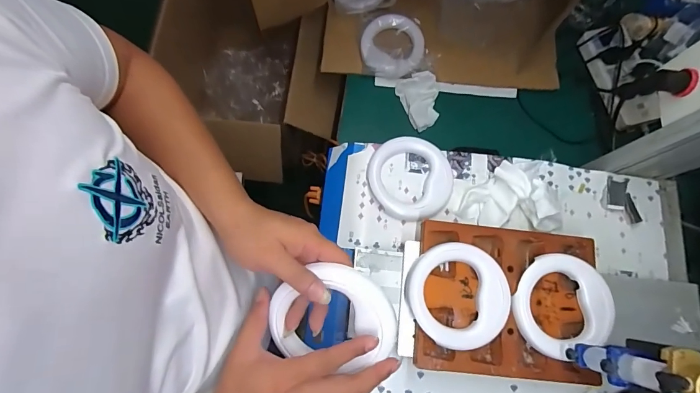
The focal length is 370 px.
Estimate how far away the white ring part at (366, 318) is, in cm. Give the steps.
Edge pixels: (268, 319), (396, 319)
Actual size ≈ 13.1 cm
Size in the image = 396 − 268 = 128 px
Depth = focal length × actual size ÷ size in the image = 370 × 13.1 ÷ 128 = 37.9 cm
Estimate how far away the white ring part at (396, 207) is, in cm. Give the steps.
Edge pixels: (366, 179), (453, 179)
Actual size ≈ 13.4 cm
Size in the image = 453 − 366 = 87 px
Depth = focal length × actual size ÷ size in the image = 370 × 13.4 ÷ 87 = 57.0 cm
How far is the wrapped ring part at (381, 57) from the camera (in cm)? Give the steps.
Edge pixels: (392, 14), (392, 78)
Actual size ≈ 13.9 cm
Size in the image = 78 − 14 = 64 px
Depth = focal length × actual size ÷ size in the image = 370 × 13.9 ÷ 64 = 80.4 cm
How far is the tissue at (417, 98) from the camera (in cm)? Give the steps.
Edge pixels: (399, 79), (424, 130)
Actual size ≈ 11.9 cm
Size in the image = √((424 − 399)² + (130 − 79)²) = 57 px
Depth = focal length × actual size ÷ size in the image = 370 × 11.9 ÷ 57 = 77.2 cm
